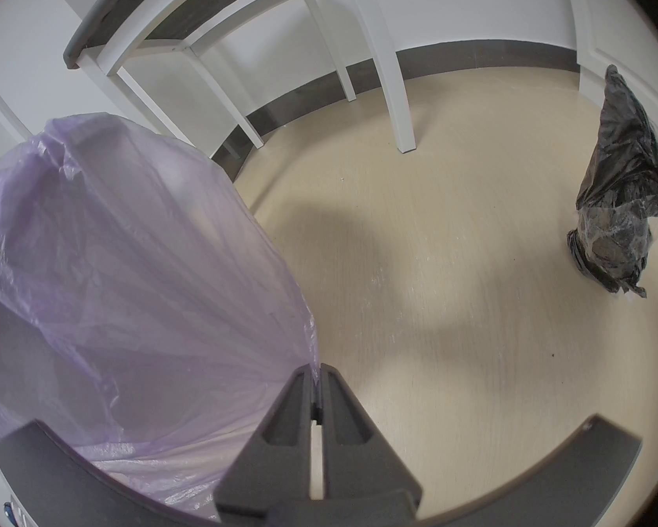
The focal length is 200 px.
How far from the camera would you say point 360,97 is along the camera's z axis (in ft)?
1.650

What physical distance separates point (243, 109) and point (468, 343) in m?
0.836

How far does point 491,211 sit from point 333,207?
215mm

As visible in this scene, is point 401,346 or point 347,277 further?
point 347,277

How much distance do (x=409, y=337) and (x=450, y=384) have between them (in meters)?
0.056

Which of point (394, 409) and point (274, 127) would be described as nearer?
point (394, 409)

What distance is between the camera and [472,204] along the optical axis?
0.216 meters

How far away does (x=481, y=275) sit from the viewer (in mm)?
177

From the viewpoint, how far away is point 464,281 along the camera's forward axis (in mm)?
182

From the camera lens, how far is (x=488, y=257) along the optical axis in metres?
0.181

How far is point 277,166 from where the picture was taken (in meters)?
0.457

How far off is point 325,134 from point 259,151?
0.252m

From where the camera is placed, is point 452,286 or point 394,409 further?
point 452,286

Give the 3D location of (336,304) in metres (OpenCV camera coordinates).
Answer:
(0.008, 0.046, 0.225)

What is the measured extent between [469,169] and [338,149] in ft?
0.824

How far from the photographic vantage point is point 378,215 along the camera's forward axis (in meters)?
0.263

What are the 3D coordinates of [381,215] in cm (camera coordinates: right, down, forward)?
(7.0, -6.3, 26.1)

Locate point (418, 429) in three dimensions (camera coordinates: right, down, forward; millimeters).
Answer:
(78, 140, 136)

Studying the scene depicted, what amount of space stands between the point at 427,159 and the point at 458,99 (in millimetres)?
256

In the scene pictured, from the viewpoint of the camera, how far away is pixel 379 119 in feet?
1.300

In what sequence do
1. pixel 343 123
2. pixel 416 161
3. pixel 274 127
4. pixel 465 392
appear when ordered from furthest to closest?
1. pixel 274 127
2. pixel 343 123
3. pixel 416 161
4. pixel 465 392

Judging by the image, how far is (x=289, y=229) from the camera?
31.9 centimetres

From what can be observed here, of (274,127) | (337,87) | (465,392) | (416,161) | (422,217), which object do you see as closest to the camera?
(465,392)
